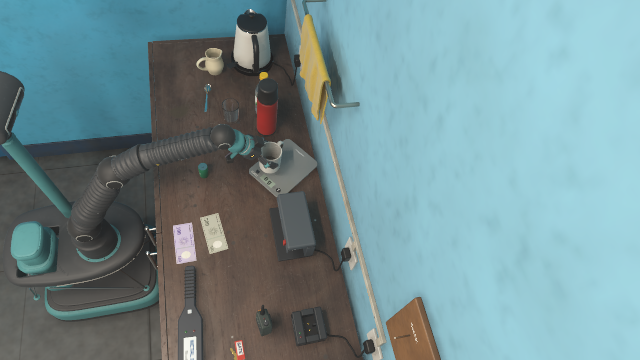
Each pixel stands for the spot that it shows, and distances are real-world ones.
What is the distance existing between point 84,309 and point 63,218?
437mm

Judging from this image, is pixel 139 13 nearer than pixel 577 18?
No

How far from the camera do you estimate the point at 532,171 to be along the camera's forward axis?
54.3cm

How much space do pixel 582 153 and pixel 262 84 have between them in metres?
1.215

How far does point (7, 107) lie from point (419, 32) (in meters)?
1.192

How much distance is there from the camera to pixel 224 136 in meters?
1.366

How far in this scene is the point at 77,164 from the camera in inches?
99.31

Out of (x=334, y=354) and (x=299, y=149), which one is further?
(x=299, y=149)

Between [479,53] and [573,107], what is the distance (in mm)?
186

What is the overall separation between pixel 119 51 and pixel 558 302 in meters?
2.020

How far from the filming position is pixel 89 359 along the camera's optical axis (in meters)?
2.053

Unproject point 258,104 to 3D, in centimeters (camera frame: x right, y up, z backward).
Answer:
(-22.2, 27.2, -160.4)

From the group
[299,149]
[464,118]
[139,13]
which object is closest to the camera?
[464,118]

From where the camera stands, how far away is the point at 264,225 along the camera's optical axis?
1.573 metres

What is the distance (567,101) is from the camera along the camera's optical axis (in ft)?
1.562

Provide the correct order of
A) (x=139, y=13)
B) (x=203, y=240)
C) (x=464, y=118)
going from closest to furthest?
(x=464, y=118)
(x=203, y=240)
(x=139, y=13)

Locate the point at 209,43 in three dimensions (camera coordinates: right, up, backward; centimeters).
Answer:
(-48.6, 60.1, -195.8)

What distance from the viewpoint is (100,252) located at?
1808mm

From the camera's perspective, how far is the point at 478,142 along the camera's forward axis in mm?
648

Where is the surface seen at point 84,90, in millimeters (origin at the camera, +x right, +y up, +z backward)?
(-1142, 434, -2158)

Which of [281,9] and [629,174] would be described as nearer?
[629,174]

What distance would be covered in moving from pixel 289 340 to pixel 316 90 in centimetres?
77.3

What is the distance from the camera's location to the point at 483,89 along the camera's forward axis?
2.036 feet
